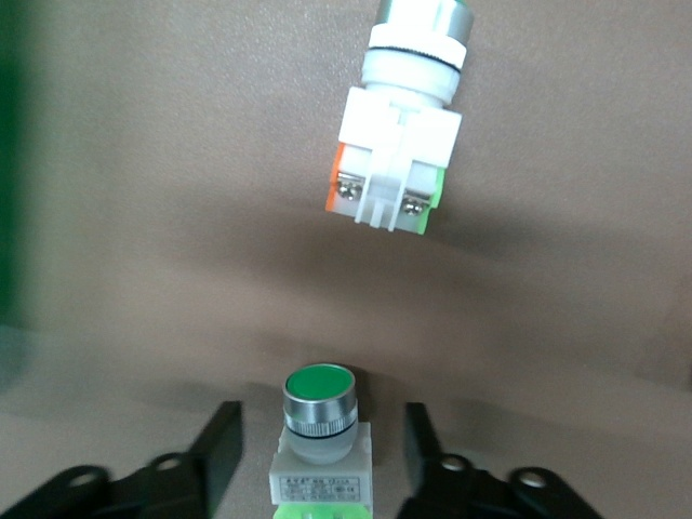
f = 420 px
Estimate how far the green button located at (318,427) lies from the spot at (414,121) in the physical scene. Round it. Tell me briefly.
Estimated: 10 cm.
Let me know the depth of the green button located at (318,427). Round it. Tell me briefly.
About 15 cm.
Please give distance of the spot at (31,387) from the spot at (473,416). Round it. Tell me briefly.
Somewhere around 18 cm.
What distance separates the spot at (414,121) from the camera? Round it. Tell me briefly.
11 cm from the camera.
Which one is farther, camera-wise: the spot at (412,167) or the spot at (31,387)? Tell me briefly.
The spot at (31,387).
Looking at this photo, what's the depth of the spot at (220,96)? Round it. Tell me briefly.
It's 14 cm away.
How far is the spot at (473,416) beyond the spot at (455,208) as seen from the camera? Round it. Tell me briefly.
My estimate is 2 cm.
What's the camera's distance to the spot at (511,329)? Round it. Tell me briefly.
Roughly 16 cm from the viewpoint.
